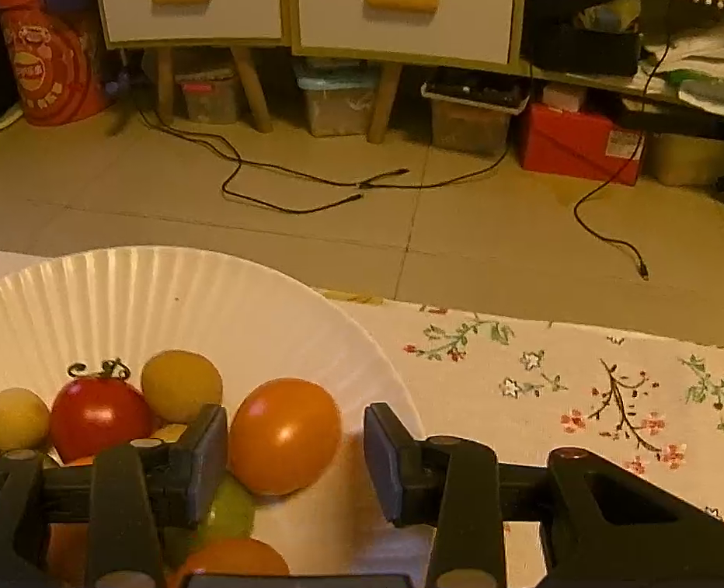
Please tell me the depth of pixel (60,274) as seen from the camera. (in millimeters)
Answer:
212 millimeters
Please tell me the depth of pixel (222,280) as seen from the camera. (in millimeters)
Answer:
217 millimeters
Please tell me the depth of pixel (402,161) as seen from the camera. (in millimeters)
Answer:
1014 millimeters
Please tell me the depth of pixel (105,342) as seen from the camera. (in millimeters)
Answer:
210 millimeters
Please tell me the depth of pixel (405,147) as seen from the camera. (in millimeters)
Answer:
1050 millimeters
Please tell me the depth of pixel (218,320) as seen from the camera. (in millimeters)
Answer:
212 millimeters
